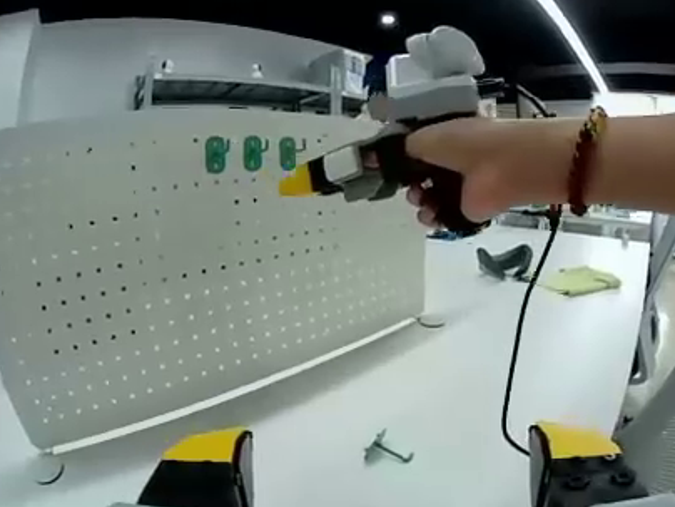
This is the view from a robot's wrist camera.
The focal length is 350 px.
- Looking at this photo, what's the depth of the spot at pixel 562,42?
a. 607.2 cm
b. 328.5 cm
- b.
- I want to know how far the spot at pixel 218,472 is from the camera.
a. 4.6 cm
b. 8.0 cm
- b.
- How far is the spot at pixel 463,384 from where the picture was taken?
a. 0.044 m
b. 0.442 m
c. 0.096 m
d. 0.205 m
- b.
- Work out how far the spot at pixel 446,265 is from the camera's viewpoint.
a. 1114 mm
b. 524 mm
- a.
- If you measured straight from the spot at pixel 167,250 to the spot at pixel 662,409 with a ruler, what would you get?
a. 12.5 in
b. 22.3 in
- b.
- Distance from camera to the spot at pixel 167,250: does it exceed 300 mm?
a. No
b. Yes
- b.
